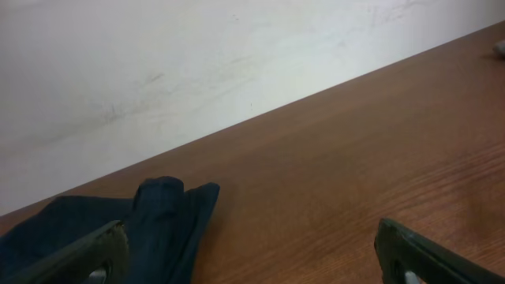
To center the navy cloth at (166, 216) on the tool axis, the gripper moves 9.8 cm to the left and 12.9 cm down.
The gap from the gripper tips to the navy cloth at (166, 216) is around 22.1 cm.
